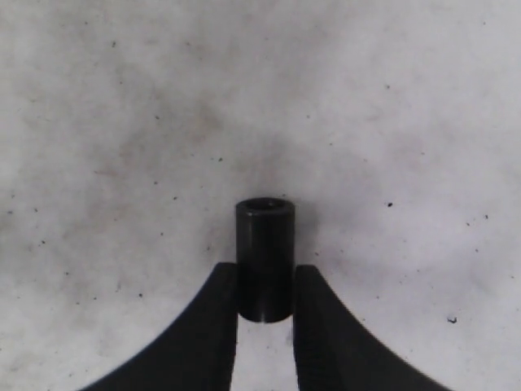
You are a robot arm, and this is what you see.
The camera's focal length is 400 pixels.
Question: What's your best estimate of how long the black sleeve located at (265, 237) is?
[a] 0.079m [b] 0.036m
Answer: [b] 0.036m

Question: How wide does the black sleeve located at (265, 237) measure?
[a] 0.078m [b] 0.036m [c] 0.017m
Answer: [c] 0.017m

Question: Depth to the black sleeve located at (265, 237), please.
[a] 0.063m [b] 0.036m [c] 0.111m [d] 0.021m
Answer: [c] 0.111m

Question: What's the distance from my viewpoint to the white cloth located at (123, 123)?
[a] 0.935m [b] 0.123m [c] 0.242m [d] 0.475m
Answer: [b] 0.123m

